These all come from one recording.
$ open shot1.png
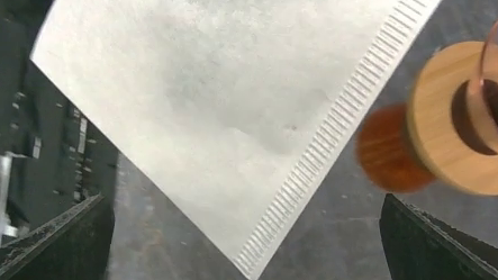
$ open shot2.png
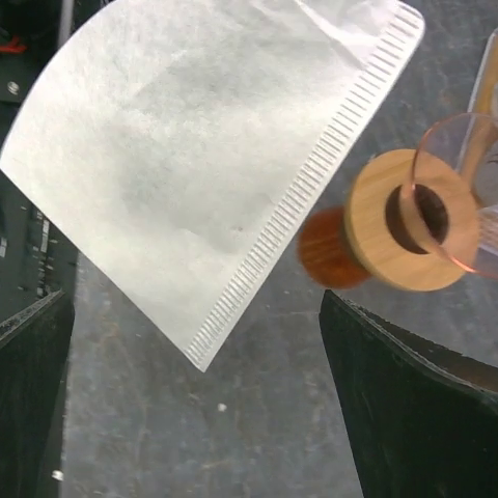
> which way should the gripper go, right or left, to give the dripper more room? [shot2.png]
left
